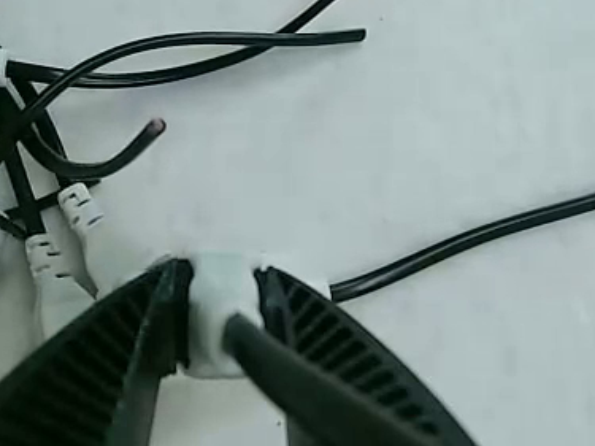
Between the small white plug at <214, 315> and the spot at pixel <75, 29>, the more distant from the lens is the spot at pixel <75, 29>.
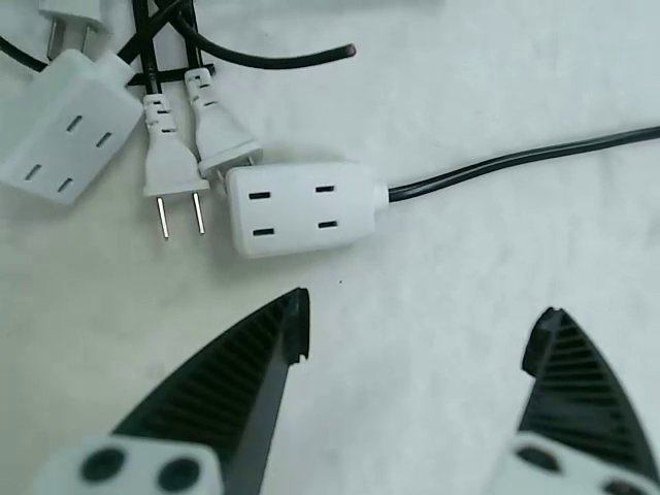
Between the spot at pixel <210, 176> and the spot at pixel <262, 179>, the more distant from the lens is the spot at pixel <210, 176>.
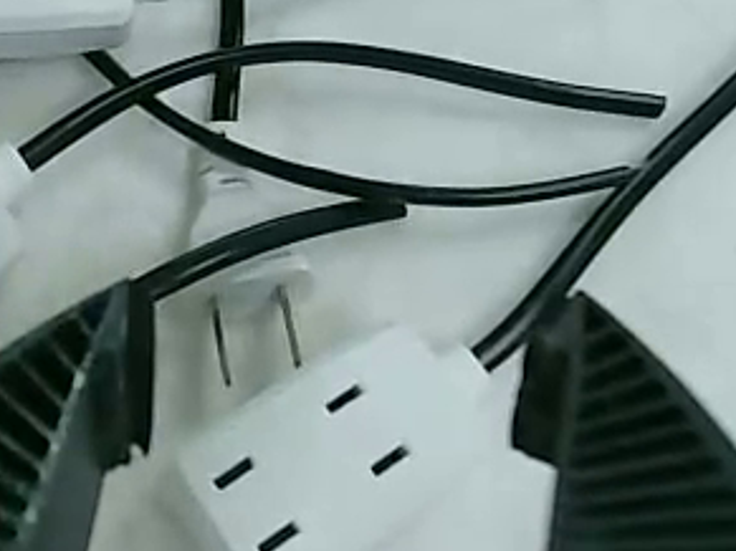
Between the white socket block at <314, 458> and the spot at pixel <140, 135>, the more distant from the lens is the spot at pixel <140, 135>.
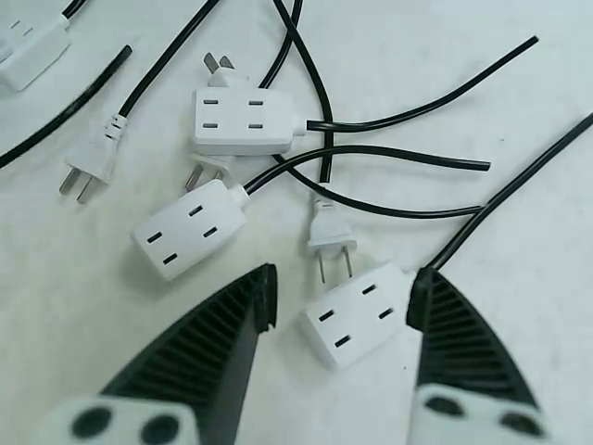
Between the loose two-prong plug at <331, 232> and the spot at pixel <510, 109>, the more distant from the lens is the spot at pixel <510, 109>.
